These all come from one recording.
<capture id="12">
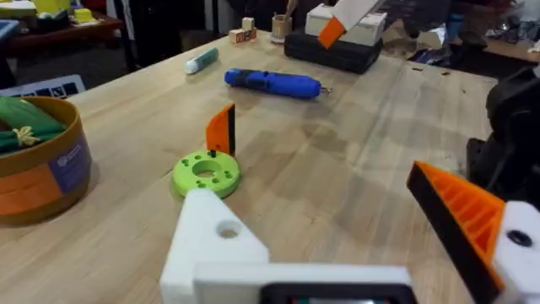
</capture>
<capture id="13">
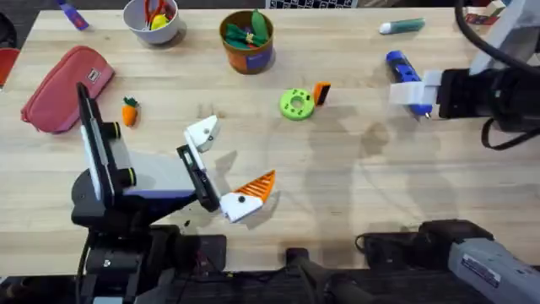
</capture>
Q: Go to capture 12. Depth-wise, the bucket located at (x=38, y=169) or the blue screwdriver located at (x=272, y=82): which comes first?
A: bucket
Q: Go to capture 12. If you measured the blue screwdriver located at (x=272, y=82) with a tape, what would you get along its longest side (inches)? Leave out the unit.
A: 8.1
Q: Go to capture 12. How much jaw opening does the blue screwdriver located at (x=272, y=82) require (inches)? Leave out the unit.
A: 1.8
